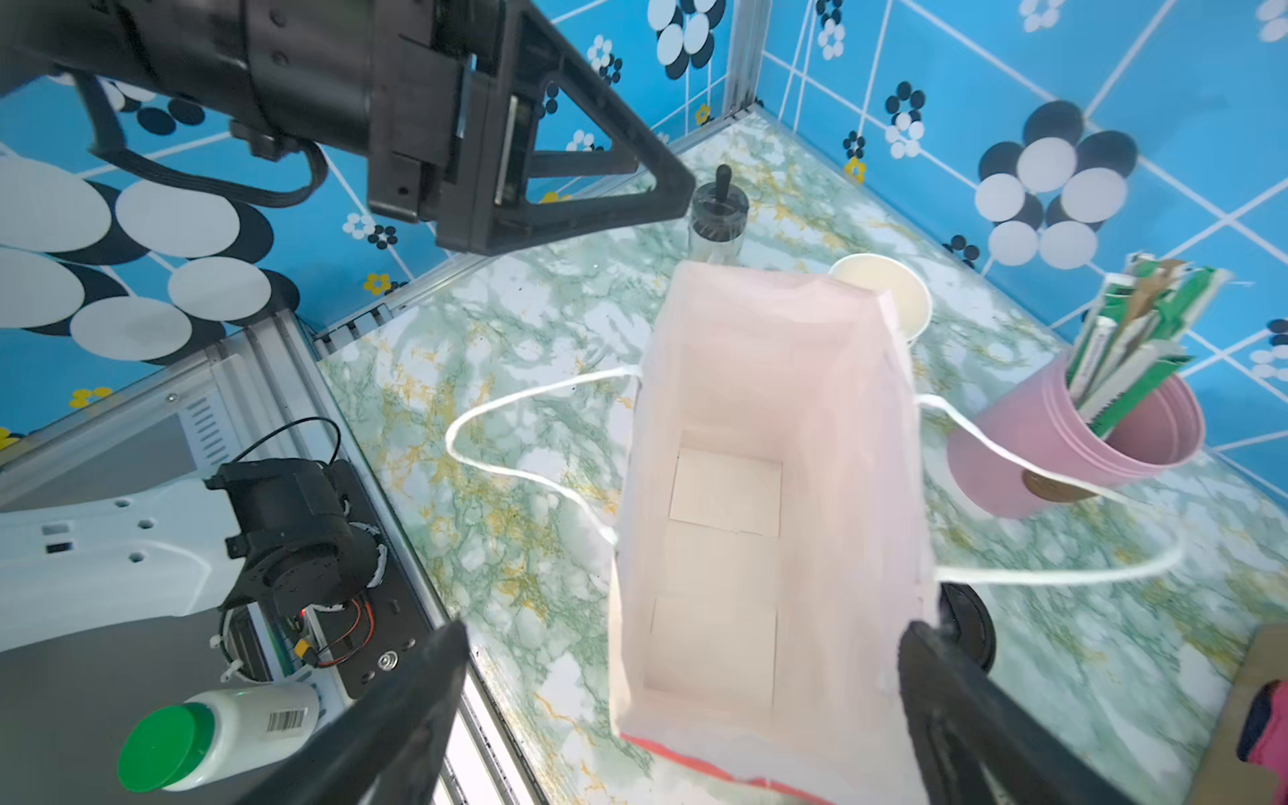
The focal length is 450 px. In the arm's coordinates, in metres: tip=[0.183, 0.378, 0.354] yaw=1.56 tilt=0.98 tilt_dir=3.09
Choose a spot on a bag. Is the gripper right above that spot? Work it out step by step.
Bag: pixel (775, 577)
Going straight down, the gripper lands at: (655, 655)
Gap right in the image ≈ 0.112 m
Gap up in the image ≈ 0.060 m
Image right, in the arm's axes = (cos(yaw), sin(yaw)) = (cos(1.56), sin(1.56)) = (0.011, 1.000)
Image up, in the arm's axes = (-sin(yaw), cos(yaw)) = (-1.000, 0.011)
Move = gap right × image right + gap up × image up = 0.112 × (0.011, 1.000) + 0.060 × (-1.000, 0.011) = (-0.059, 0.113) m
Target = tip + move = (0.183, 0.378) + (-0.059, 0.113) = (0.124, 0.491) m
Distance to move = √((-0.059)² + 0.113²) = 0.127 m
Lined up (within 0.02 m)? 0.127 ≥ 0.02, so no
